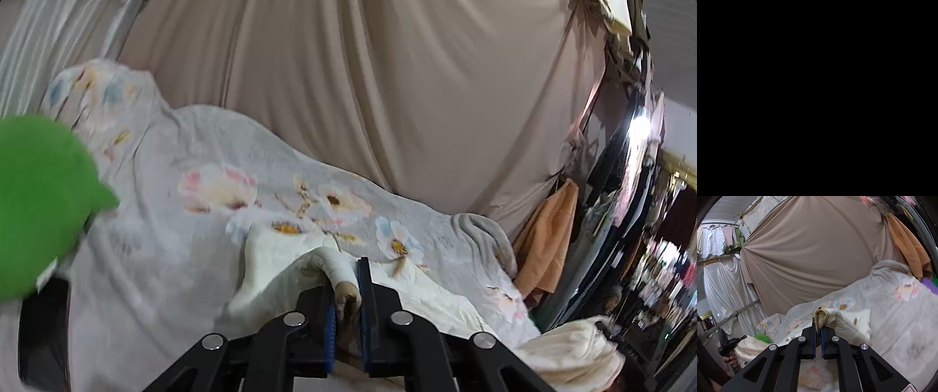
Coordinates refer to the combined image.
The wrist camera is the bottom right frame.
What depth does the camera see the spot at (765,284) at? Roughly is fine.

39in

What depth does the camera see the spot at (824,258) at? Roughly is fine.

30in

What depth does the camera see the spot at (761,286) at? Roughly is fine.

39in

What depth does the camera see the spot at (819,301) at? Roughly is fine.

37in

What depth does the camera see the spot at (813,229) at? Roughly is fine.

25in

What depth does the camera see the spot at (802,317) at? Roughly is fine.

35in

